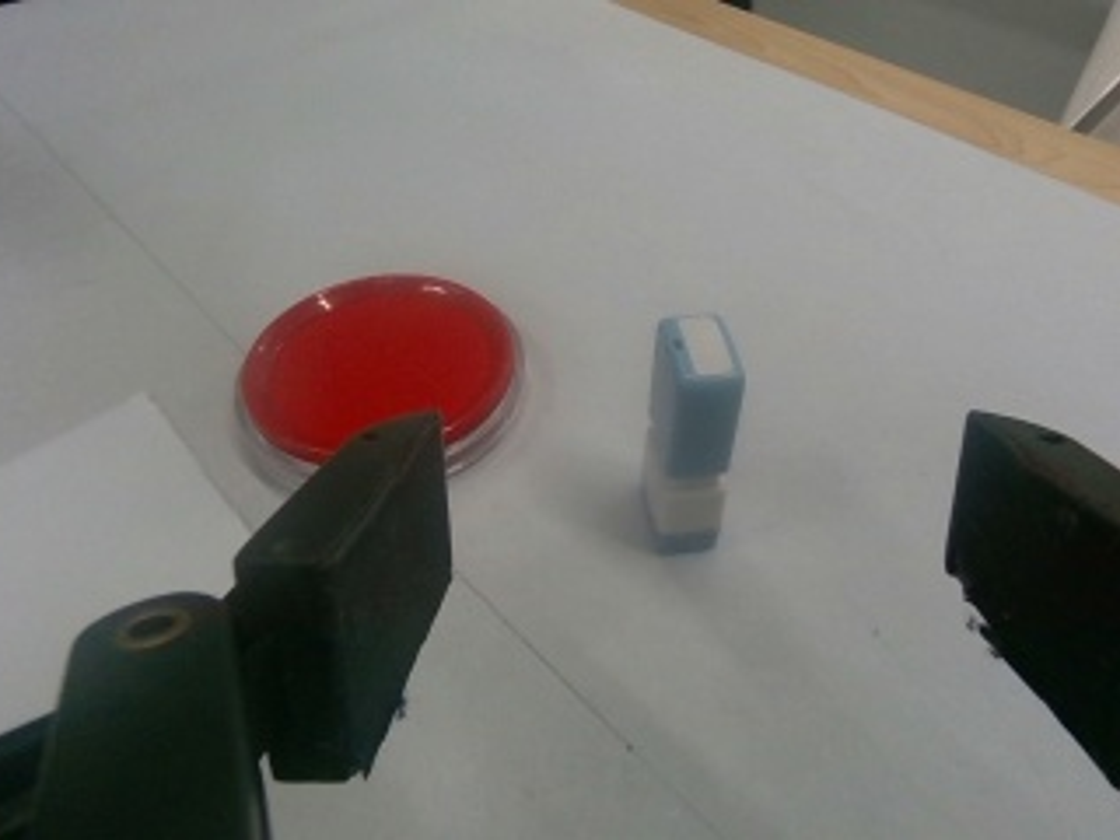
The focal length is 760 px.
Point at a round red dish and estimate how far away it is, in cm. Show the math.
Position in the image: (393, 344)
Edge pixels: (243, 367), (516, 374)
Span in the image = √((516 - 243)² + (374 - 367)²) = 273 px
Real span ≈ 7.7 cm
Distance from the camera = focal length × real span / span in the image = 760 × 7.7 / 273 = 21.4 cm
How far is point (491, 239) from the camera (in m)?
0.283
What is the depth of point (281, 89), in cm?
35.9
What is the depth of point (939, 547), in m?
0.196
